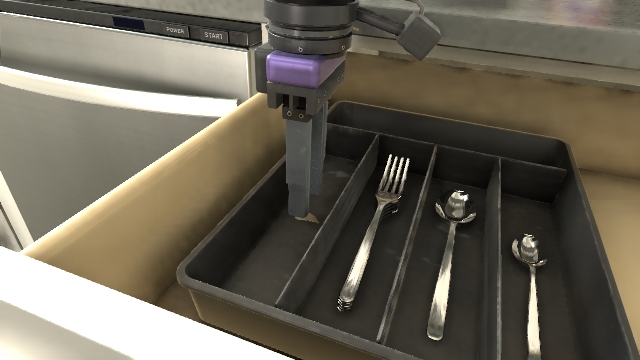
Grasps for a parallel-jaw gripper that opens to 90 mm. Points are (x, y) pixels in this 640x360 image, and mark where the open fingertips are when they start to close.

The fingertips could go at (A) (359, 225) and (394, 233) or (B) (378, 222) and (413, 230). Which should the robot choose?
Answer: A

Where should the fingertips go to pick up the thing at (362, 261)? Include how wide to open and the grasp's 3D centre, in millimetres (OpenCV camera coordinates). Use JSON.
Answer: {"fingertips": [[360, 228], [389, 235]], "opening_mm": 29, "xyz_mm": [52, 49, 376]}

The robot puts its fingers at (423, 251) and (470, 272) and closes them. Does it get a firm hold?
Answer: No

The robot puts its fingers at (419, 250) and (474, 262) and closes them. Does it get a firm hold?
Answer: No

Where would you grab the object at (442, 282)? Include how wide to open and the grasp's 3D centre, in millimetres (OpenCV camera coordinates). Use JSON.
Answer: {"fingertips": [[425, 269], [463, 279]], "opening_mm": 32, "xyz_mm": [106, 80, 338]}

